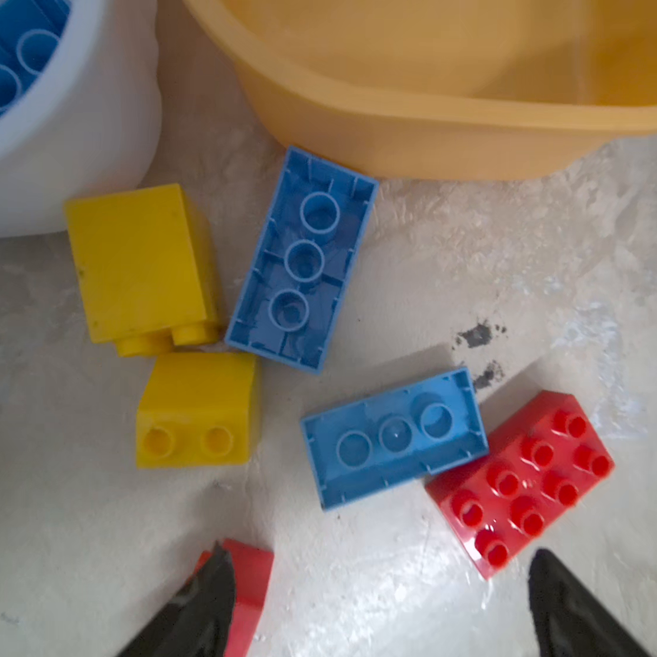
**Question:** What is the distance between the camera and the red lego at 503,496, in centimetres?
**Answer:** Looks like 14.0 cm.

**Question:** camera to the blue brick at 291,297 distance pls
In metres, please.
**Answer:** It's roughly 0.135 m from the lens.

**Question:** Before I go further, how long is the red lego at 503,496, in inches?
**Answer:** close to 2.4 in

